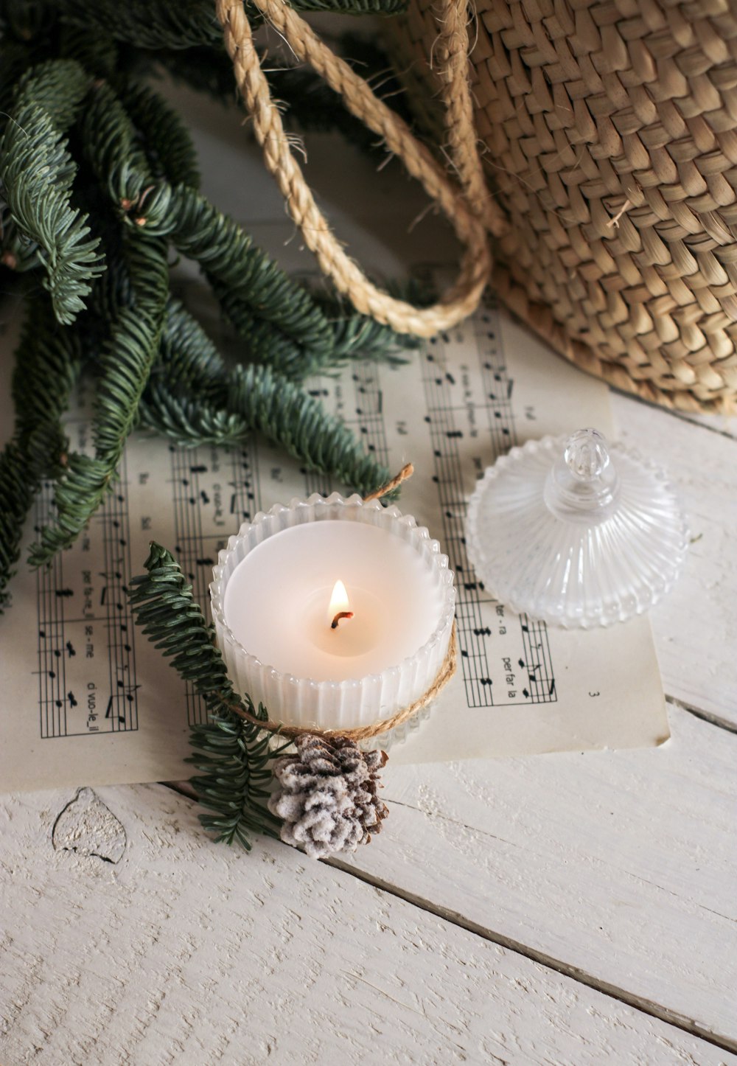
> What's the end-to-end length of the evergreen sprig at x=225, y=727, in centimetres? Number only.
11.0
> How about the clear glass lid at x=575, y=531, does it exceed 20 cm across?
Nope.
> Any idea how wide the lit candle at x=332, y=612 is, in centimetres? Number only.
8.4
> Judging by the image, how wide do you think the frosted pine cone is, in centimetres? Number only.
4.1
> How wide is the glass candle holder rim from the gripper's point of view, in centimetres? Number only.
8.5
